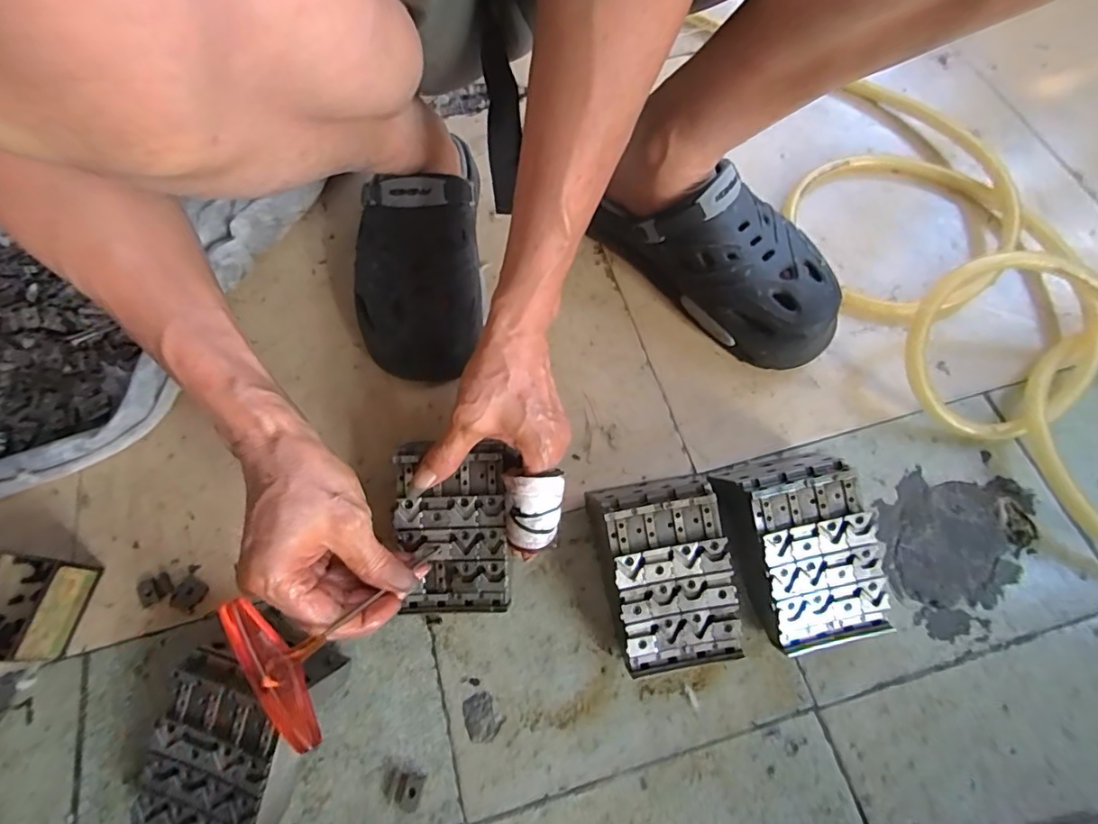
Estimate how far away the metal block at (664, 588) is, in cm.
37.8
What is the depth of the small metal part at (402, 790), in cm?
35.1
